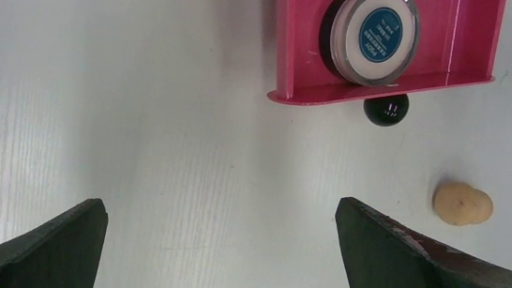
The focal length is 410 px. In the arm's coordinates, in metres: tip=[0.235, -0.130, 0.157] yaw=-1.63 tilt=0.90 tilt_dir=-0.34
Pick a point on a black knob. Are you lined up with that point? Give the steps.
Black knob: at (386, 109)
Spot straight below the gripper: (154, 177)
Offset right in the picture ≈ 0.150 m
Offset up in the picture ≈ 0.046 m
Picture right, in the arm's axes = (cos(yaw), sin(yaw)) = (cos(-1.63), sin(-1.63)) = (-0.059, -0.998)
Picture up, in the arm's axes = (-sin(yaw), cos(yaw)) = (0.998, -0.059)
Move = offset right · picture right + offset up · picture up = 0.150 · (-0.059, -0.998) + 0.046 · (0.998, -0.059) = (0.037, -0.152) m
Target = tip + move = (0.235, -0.130) + (0.037, -0.152) = (0.272, -0.282) m
Distance to move = √(0.037² + (-0.152)²) = 0.156 m
Lined up (within 0.02 m)? 0.156 ≥ 0.02, so no
